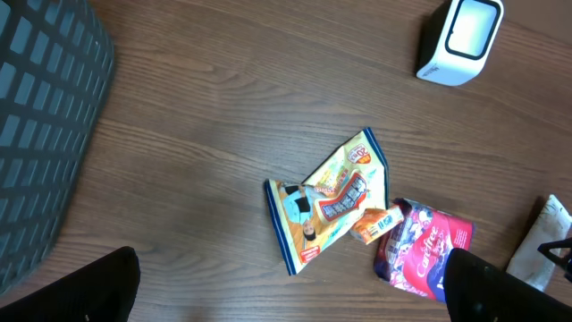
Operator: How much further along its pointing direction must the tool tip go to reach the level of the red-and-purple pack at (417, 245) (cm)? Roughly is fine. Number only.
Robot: 27
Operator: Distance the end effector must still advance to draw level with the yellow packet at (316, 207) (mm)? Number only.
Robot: 278
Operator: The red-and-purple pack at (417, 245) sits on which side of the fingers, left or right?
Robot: right
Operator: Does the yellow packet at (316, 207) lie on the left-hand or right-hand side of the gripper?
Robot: right
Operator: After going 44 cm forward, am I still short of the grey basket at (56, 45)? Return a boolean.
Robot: False
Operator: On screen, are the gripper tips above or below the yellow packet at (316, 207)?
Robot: Below
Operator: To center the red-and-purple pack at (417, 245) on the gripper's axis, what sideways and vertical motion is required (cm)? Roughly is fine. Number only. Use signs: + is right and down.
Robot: (20, 23)
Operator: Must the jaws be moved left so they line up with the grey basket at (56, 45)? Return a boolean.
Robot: True
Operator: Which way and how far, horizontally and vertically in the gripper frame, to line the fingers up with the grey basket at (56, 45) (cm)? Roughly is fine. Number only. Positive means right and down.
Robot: (-22, -5)
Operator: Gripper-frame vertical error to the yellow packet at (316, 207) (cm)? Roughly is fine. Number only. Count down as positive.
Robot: 17
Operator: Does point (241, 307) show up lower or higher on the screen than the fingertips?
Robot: Lower
